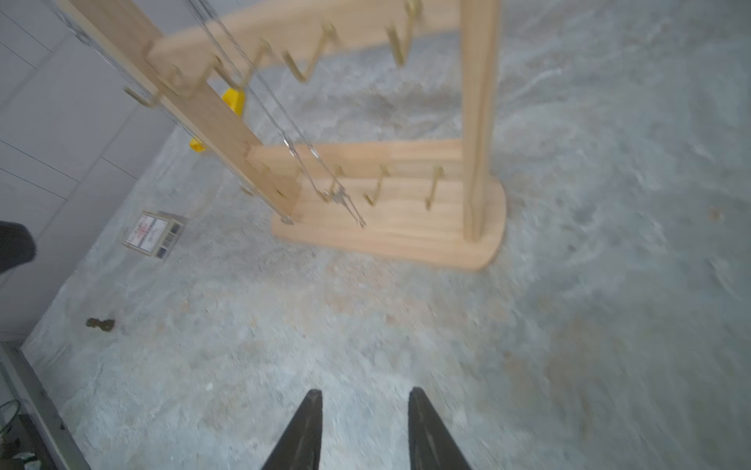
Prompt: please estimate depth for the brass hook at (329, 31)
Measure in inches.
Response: 4.7 inches

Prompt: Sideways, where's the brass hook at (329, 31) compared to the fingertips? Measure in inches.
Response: 0.7 inches to the left

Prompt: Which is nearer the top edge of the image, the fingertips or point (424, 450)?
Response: the fingertips

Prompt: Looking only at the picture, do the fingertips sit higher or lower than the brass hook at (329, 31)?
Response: lower

